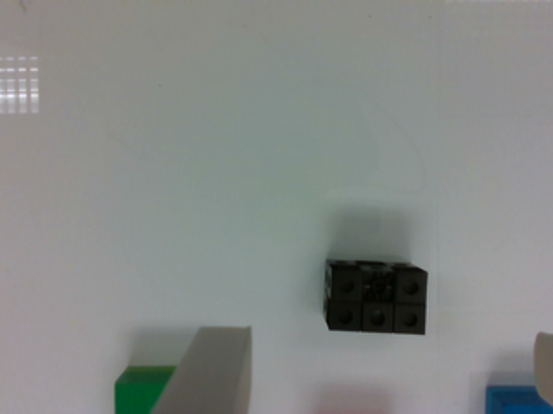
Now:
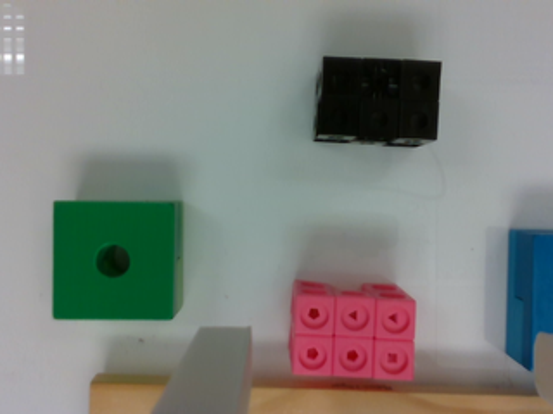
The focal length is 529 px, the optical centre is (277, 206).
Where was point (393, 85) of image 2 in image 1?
[389, 286]
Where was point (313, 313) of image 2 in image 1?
out of view
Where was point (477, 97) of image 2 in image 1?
[459, 276]
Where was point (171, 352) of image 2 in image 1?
out of view
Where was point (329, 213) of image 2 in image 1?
[338, 373]
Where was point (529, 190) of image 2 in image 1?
[503, 353]
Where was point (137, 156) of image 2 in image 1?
[178, 329]
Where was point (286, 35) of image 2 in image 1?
[299, 226]
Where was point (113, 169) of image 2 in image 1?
[158, 341]
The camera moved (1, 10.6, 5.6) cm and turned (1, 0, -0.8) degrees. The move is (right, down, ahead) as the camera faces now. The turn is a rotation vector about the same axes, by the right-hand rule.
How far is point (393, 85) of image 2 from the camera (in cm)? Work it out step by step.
In image 1: (389, 286)
Lens distortion: small
Corrected for the turn = (389, 286) rotated by (-1, 0, 0.8) degrees = (388, 297)
Parallax in y = 297 - 85 = 212 px
Pixels from centre = 297 - 206 = 91 px
Depth = (focal length * move down - pixels from centre * move ahead) / parallax = (529 * 10.6 - 91 * 5.6) / 212 = (5607.4 - 509.6) / 212 = 5097.8 / 212 = 24.0 cm
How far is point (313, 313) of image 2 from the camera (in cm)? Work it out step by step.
In image 1: out of view, so can't triangulate
Estimated depth: about 23.1 cm
